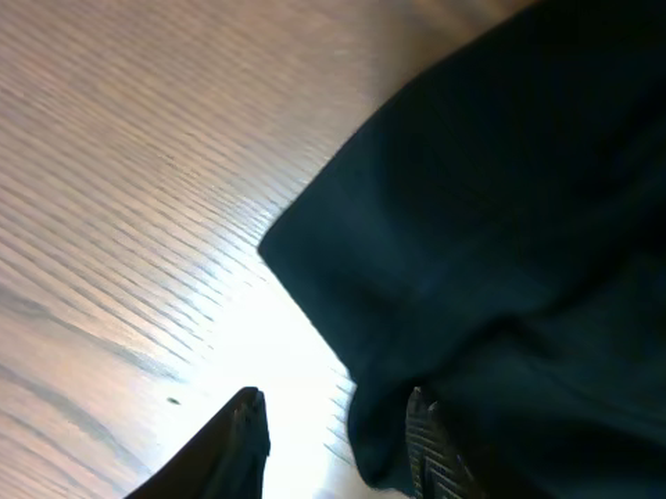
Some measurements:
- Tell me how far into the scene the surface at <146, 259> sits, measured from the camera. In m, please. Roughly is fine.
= 0.20
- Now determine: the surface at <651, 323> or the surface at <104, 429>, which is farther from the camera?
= surface at <104, 429>
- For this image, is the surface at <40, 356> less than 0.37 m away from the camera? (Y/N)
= Y
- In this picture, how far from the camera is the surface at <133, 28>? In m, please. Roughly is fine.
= 0.18
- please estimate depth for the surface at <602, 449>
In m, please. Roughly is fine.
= 0.19
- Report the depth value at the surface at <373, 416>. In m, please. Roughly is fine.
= 0.20
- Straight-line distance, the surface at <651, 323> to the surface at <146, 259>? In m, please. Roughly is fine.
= 0.22
